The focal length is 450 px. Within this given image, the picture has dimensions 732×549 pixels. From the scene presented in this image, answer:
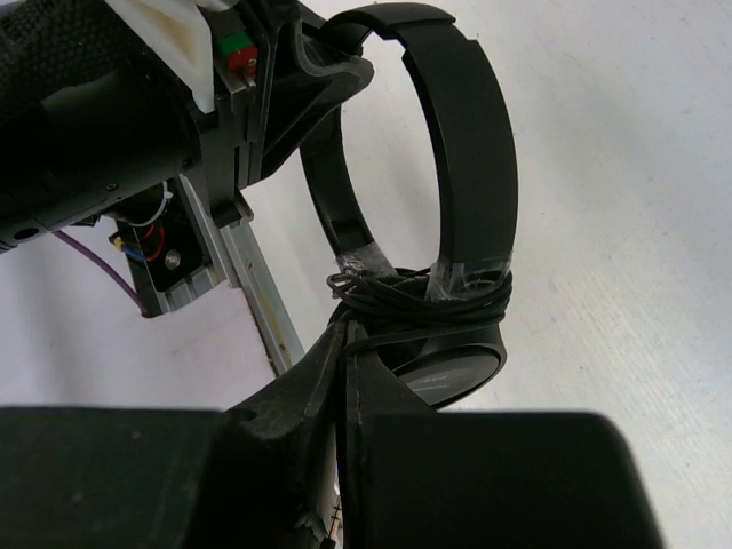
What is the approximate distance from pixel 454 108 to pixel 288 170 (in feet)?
1.065

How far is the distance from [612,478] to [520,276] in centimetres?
32.9

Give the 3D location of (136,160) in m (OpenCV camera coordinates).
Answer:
(-0.067, -0.035, 0.129)

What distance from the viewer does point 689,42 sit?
318 mm

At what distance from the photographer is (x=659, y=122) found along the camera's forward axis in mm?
320

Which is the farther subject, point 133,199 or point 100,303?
point 100,303

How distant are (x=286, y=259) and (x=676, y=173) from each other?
318 mm

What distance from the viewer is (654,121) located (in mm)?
321

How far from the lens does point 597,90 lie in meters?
0.337

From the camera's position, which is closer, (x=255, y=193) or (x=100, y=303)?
(x=255, y=193)

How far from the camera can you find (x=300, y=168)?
42.6cm

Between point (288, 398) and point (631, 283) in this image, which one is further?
point (631, 283)

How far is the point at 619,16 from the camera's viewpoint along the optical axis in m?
0.336

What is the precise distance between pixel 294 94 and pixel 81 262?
463mm

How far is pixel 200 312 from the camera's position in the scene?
450mm

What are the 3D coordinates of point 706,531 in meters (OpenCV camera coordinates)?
(0.219, 0.161, 0.287)

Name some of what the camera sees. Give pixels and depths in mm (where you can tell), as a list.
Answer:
- headband (469,126): 127 mm
- thin black cable (423,300)
- earcup (452,366): 159 mm

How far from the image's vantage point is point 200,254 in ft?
1.477
